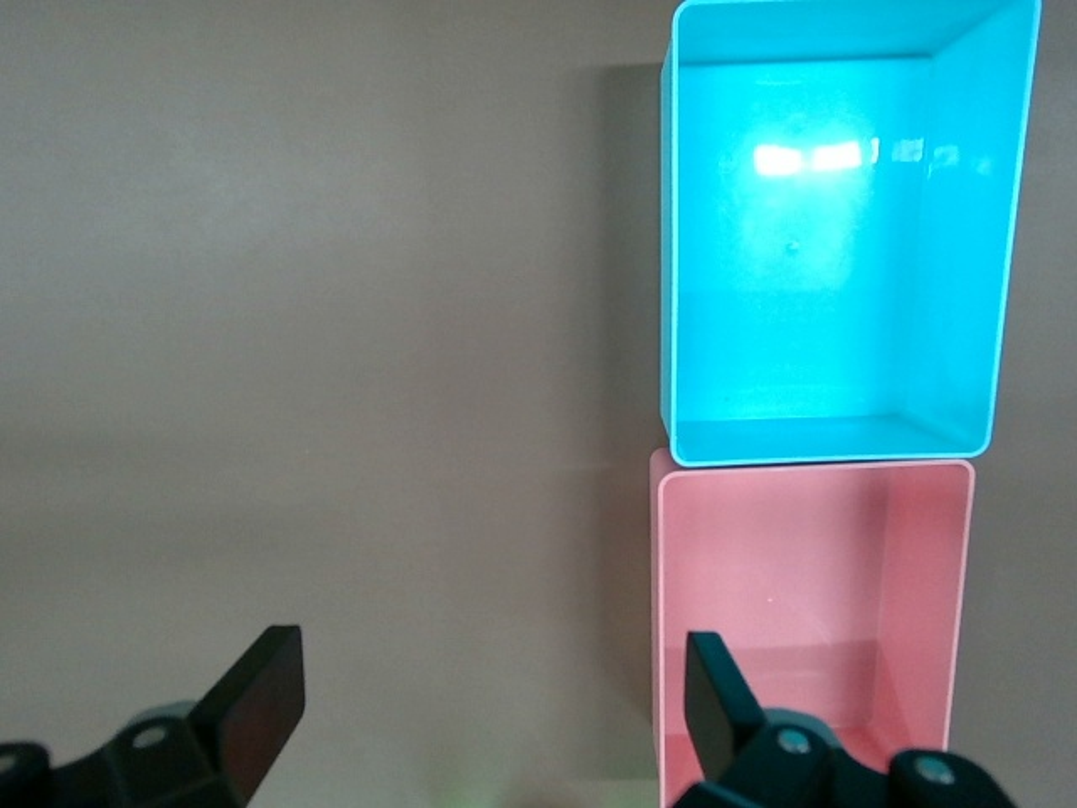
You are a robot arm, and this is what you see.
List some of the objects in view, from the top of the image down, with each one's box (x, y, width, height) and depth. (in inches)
- blue plastic bin: [661, 0, 379, 466]; 21.2 in
- pink plastic bin: [651, 449, 323, 357]; 24.2 in

